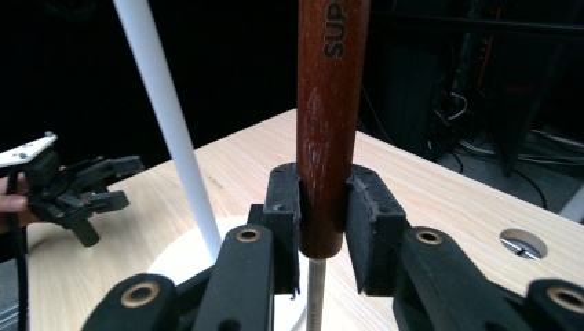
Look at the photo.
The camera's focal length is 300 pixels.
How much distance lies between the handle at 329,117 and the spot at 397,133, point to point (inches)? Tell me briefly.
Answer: 61.3 inches or so.
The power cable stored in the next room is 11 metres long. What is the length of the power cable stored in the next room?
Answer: 11 metres
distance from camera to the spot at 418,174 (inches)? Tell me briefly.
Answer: The depth is 20.4 inches.
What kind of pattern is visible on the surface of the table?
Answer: The table has a light wood-grain pattern.
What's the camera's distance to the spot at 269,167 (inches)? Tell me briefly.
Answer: Close to 22.7 inches.
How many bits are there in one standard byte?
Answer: Eight bits
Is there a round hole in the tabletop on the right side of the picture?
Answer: Yes, there is a round hole in the tabletop on the right side.
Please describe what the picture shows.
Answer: A black gripper holds a reddish-brown handle with a metal shaft above a light wooden table, with a white pole on a round white base behind it and another black gripper device at the left.
